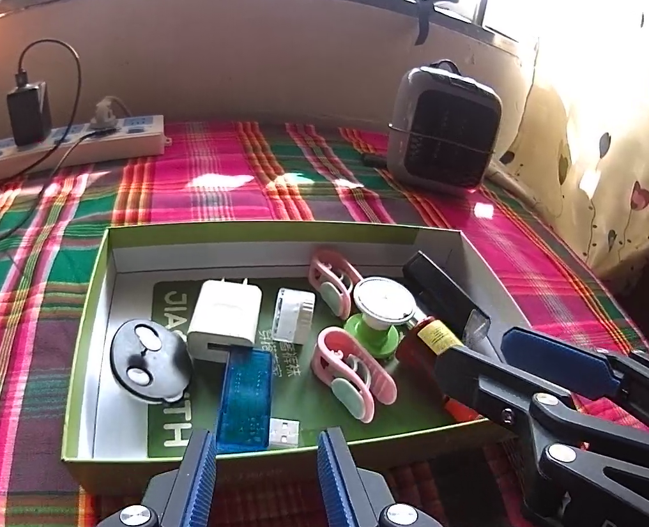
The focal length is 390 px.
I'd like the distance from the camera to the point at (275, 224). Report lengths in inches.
9.3 inches

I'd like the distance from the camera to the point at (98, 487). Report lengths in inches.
4.4 inches

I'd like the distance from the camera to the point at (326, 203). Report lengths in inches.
13.7 inches

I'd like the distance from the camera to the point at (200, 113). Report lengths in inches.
20.1 inches

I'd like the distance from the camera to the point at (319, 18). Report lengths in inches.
18.7 inches

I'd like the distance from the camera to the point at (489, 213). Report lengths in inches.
16.9 inches

